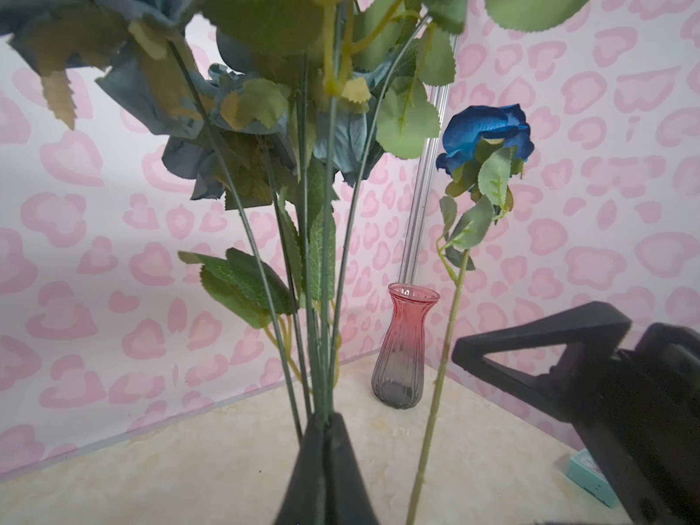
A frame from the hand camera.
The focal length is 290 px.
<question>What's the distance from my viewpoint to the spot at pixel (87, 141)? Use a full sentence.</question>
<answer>Along the camera's viewing axis, the spot at pixel (87, 141) is 33.6 cm out.</answer>
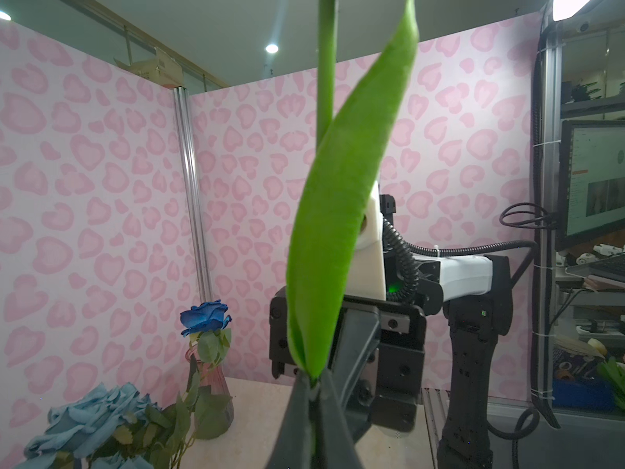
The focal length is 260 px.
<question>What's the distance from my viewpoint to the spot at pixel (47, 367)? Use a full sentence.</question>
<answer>Along the camera's viewing axis, the spot at pixel (47, 367) is 52.6 cm out.</answer>
